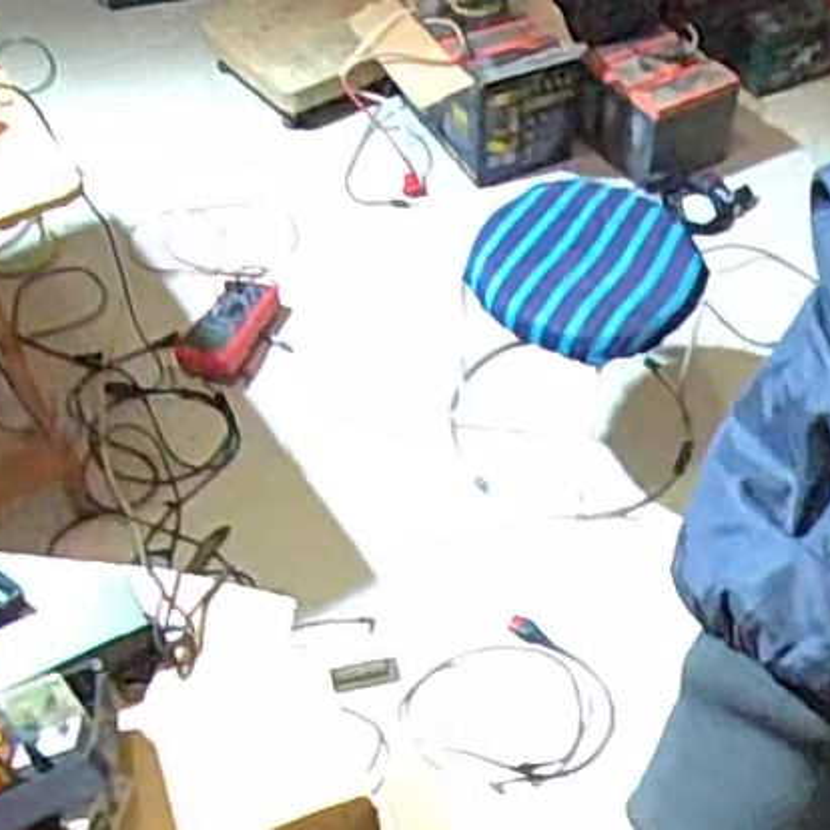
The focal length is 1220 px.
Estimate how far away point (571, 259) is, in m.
1.50
